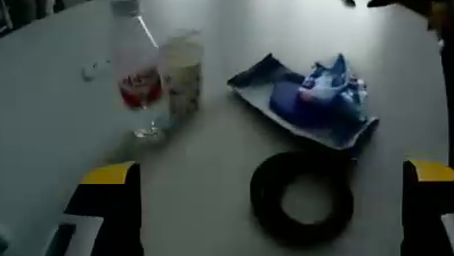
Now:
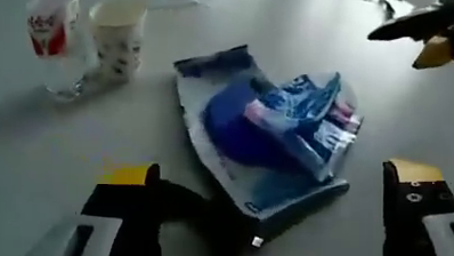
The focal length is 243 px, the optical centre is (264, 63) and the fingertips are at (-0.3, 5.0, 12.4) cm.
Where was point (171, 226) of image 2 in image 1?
[295, 183]
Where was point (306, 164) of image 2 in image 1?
[351, 114]
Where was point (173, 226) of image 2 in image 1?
[296, 183]
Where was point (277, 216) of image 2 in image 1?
[355, 144]
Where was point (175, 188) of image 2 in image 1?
[287, 153]
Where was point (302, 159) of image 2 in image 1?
[347, 112]
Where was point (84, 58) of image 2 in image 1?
[167, 99]
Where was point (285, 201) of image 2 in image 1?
[354, 135]
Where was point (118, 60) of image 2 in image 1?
[195, 91]
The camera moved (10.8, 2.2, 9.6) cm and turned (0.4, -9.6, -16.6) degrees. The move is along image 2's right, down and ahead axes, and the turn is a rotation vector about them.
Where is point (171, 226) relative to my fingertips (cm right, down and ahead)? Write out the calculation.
Match in image 1: (295, 183)
Lens distortion: too large to triangulate
Depth by eye ≈ 13.9 cm
Right of the camera ≈ -6.9 cm
Down from the camera ≈ 12.0 cm
From the fingertips = (right, down, depth) - fingertips = (-6.9, 12.0, 13.9) - (-0.3, 5.0, 12.4) = (-6.6, 7.0, 1.5) cm
Between the fingers? no
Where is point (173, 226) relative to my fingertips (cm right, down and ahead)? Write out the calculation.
Match in image 1: (296, 183)
Lens distortion: too large to triangulate
Depth by eye ≈ 13.9 cm
Right of the camera ≈ -6.7 cm
Down from the camera ≈ 11.9 cm
From the fingertips = (right, down, depth) - fingertips = (-6.7, 11.9, 13.9) - (-0.3, 5.0, 12.4) = (-6.4, 6.9, 1.5) cm
Between the fingers? no
